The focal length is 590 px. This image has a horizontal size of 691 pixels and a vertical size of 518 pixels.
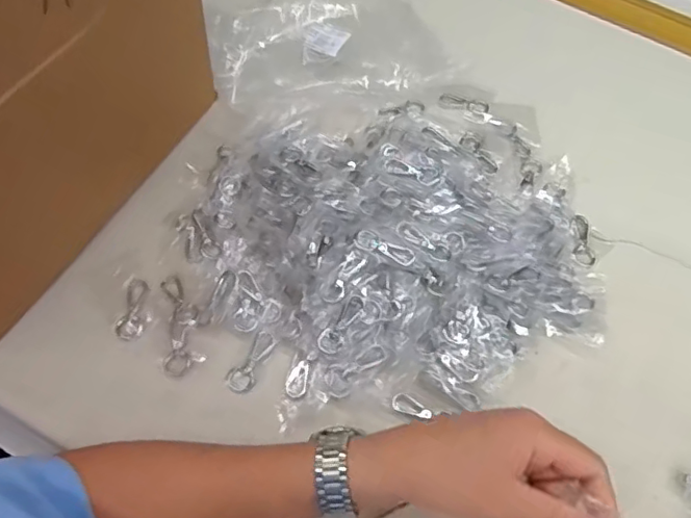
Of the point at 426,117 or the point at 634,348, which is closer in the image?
the point at 634,348

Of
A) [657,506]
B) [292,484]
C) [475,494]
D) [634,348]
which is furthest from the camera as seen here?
[634,348]

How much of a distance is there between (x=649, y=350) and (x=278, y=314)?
339 millimetres

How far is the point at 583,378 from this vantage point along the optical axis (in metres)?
0.528

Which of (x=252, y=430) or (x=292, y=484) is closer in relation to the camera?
(x=292, y=484)

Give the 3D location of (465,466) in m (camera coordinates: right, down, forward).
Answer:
(0.076, 0.131, 0.375)

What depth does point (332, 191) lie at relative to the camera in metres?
0.588

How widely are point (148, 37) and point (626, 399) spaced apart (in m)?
0.532

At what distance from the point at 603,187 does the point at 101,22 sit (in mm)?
518

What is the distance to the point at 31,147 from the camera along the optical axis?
46.5 cm

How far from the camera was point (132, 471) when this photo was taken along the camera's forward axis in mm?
392

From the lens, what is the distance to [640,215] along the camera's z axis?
62.2 centimetres

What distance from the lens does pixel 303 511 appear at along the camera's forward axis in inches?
16.05

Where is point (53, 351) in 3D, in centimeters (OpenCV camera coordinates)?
(-25.1, 7.9, 51.0)

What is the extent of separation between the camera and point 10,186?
18.59 inches

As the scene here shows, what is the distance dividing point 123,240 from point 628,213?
0.516 meters

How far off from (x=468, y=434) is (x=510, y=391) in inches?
5.69

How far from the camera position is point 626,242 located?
60.7cm

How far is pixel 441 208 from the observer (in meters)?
0.558

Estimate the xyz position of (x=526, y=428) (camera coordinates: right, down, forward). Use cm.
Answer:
(11.6, 10.8, 38.0)

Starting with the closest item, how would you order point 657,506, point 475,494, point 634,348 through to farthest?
1. point 475,494
2. point 657,506
3. point 634,348

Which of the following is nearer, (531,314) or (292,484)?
(292,484)

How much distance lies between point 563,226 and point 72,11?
0.482m
